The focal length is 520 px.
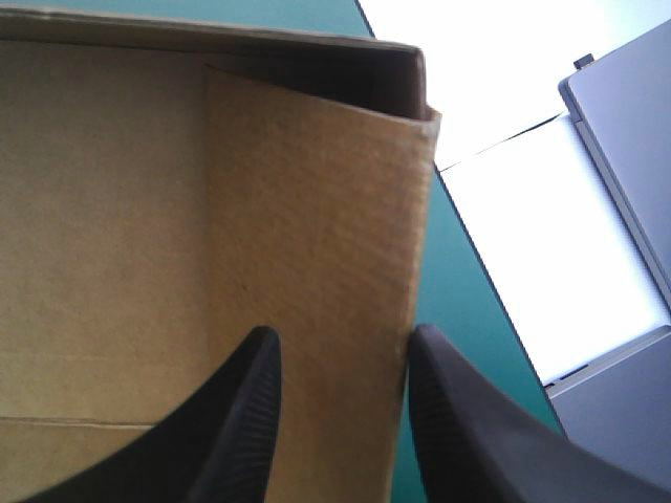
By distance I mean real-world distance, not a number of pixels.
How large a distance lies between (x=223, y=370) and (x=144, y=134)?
11.7 cm

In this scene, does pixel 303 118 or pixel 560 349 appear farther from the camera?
pixel 560 349

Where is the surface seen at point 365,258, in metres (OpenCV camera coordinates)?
(0.007, 0.007, 0.123)

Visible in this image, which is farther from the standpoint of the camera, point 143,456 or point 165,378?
point 165,378

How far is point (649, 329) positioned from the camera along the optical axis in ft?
1.297

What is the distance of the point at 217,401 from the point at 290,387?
0.249ft

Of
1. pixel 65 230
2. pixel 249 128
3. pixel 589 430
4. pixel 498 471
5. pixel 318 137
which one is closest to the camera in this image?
pixel 498 471

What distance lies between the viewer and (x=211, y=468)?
0.218 ft

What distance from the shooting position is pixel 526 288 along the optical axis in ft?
1.270

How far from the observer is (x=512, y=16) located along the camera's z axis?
1.237 feet

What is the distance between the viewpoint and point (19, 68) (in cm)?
17.7

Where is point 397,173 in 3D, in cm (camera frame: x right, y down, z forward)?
(1.4, -1.2, 11.1)

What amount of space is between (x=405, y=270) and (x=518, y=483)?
5.6 cm

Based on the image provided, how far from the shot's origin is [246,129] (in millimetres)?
162

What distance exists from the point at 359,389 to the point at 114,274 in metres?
0.116

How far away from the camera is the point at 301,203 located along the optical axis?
143 millimetres

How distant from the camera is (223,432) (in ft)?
0.250

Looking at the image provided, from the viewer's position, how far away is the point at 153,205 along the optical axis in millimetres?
192

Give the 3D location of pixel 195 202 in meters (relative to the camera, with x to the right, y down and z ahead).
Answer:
(-0.052, -0.009, 0.193)

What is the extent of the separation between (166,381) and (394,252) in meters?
0.142

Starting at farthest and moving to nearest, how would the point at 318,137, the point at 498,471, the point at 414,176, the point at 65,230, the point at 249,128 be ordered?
1. the point at 65,230
2. the point at 249,128
3. the point at 318,137
4. the point at 414,176
5. the point at 498,471

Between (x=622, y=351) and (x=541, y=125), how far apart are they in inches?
7.11

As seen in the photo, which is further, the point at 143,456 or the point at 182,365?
the point at 182,365
